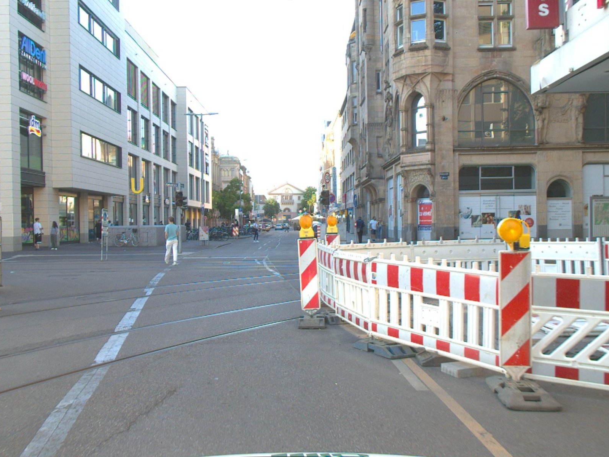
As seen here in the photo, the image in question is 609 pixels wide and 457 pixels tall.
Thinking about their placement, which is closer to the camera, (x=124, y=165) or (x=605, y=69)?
(x=605, y=69)

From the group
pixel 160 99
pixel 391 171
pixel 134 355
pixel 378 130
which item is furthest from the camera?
pixel 160 99

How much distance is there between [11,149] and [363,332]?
31.9m

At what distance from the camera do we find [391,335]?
7383 mm

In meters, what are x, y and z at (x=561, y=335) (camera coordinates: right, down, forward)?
(3.27, 1.30, 7.93)

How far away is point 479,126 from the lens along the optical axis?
116ft

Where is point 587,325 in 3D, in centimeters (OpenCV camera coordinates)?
(374, 122, 824)

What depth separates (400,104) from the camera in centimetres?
3600

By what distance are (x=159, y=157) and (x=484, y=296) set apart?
68.6 m

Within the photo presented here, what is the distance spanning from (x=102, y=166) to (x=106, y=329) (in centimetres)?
4025

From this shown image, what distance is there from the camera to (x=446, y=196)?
34917 mm

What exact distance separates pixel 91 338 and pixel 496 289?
5.22 metres

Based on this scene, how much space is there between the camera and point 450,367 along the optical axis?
6.37 meters

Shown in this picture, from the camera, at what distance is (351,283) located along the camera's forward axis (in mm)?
8981

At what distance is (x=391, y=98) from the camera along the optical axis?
140 ft

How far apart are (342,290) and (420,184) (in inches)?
1101

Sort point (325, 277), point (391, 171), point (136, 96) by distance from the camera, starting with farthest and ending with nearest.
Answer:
1. point (136, 96)
2. point (391, 171)
3. point (325, 277)

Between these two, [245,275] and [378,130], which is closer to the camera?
[245,275]

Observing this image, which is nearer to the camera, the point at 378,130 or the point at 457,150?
the point at 457,150

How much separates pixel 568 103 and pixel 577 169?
360 centimetres

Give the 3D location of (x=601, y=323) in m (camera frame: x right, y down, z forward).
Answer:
(3.97, 1.21, 8.33)

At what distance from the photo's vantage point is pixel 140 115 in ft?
207

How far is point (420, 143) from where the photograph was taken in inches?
1414
